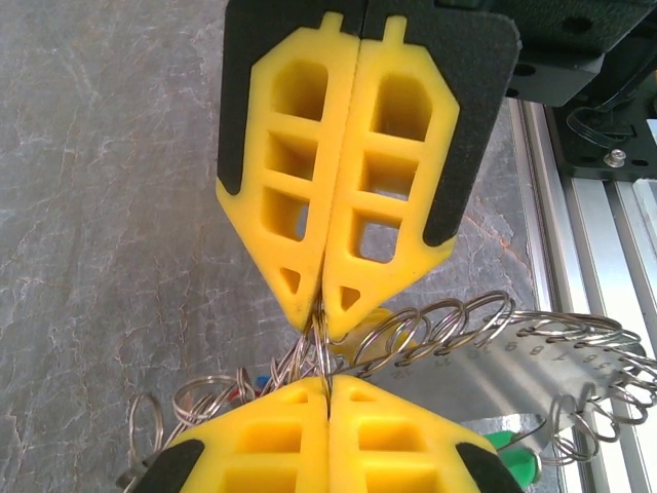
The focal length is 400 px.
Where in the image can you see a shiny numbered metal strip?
(493, 384)

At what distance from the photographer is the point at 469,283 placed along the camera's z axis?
0.251m

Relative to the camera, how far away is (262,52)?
7.8cm

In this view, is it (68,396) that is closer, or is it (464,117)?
(464,117)

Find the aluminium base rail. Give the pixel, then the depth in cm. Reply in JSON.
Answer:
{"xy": [606, 236], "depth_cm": 26.7}

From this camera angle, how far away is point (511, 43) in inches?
2.64

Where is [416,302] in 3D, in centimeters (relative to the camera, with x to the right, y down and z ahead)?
(5.6, 3.3, 24.5)

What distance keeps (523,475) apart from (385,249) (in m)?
0.149

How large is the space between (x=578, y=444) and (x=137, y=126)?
38.2 cm

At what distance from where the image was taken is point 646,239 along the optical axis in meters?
0.264

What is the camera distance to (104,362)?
232 millimetres

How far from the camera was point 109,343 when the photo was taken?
0.238m

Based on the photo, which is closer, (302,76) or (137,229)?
(302,76)

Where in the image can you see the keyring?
(576, 331)

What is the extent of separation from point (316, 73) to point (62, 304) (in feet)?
0.823

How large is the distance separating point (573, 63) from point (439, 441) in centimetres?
9.5

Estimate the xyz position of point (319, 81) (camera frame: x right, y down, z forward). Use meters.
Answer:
(-0.001, -0.033, 0.081)

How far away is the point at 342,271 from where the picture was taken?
8.8cm

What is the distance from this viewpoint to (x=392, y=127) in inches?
3.49

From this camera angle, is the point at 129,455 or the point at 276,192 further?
the point at 129,455
